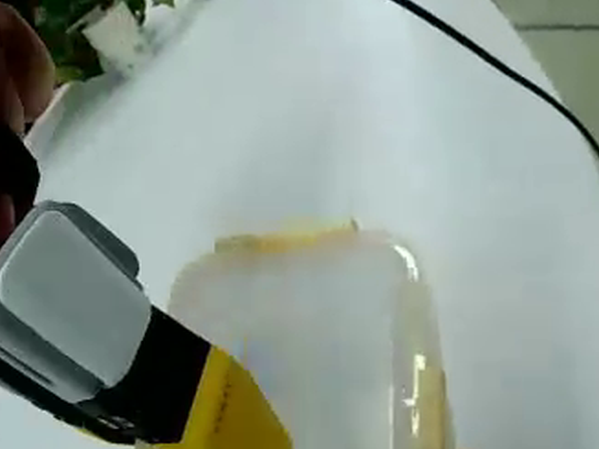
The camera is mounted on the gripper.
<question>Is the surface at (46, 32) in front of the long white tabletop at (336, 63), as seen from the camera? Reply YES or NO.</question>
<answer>NO</answer>
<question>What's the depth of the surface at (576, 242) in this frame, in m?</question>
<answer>approximately 0.180 m</answer>
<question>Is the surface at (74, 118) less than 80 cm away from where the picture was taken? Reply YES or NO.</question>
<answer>YES</answer>
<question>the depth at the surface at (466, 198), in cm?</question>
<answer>approximately 22.1 cm</answer>
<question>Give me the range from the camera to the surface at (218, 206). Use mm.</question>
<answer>approximately 291 mm</answer>
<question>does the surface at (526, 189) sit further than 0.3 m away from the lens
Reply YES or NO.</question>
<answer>NO</answer>
